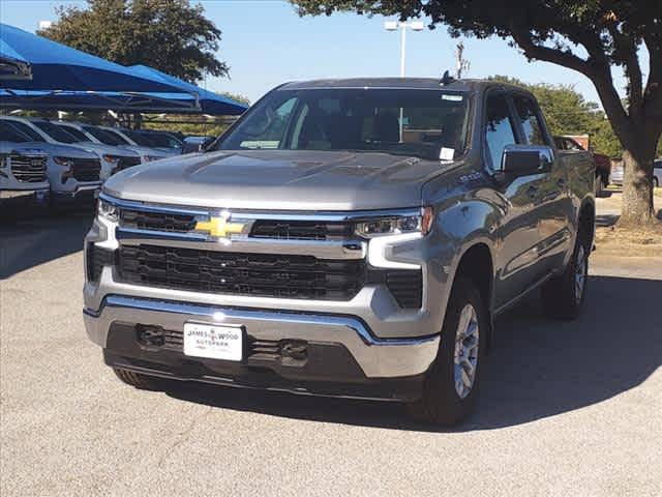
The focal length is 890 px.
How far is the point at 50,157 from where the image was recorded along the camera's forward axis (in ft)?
48.2

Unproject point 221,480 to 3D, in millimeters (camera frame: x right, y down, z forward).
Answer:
(-494, 1052, 4027)

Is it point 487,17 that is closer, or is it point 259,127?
point 259,127

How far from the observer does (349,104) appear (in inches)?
228

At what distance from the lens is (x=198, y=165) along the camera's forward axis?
488cm

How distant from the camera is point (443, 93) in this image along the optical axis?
571cm

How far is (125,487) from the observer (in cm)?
396

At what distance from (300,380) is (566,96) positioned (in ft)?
233

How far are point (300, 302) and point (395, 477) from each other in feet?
3.00

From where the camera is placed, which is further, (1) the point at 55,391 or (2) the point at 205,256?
(1) the point at 55,391

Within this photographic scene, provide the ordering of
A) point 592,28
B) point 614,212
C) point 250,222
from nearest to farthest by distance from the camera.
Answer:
point 250,222, point 592,28, point 614,212

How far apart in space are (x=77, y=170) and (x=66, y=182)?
1.30 feet

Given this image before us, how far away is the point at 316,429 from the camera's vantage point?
4723 mm

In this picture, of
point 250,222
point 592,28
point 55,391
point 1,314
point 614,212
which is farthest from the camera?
point 614,212

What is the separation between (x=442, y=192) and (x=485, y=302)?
3.17 feet

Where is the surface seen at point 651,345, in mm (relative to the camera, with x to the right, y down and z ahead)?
(2454, 741, 6816)

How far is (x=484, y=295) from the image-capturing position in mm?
5145

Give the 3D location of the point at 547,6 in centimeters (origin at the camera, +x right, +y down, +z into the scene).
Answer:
(313, -349, 1284)

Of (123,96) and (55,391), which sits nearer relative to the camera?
(55,391)

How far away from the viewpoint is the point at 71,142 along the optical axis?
17.5 m

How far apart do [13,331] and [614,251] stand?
885 centimetres

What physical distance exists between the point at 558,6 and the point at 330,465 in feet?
33.5

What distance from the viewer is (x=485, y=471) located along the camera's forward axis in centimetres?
418
